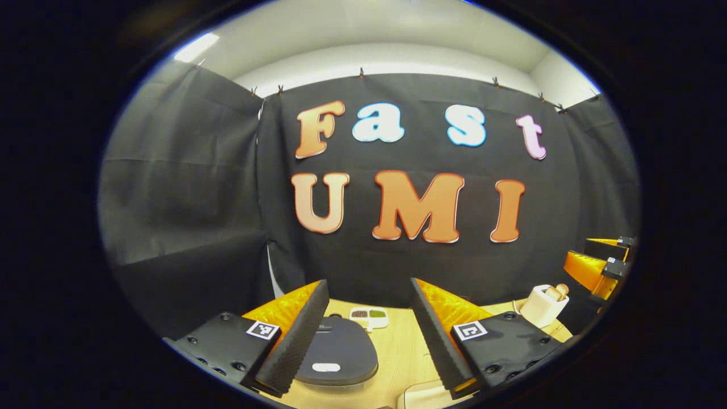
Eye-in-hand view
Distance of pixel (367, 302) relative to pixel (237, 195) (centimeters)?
90cm

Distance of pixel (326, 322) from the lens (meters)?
0.38m

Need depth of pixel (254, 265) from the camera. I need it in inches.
33in

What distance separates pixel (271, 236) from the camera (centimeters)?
97cm

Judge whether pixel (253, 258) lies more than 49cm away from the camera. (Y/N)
Y

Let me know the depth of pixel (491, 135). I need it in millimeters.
581mm

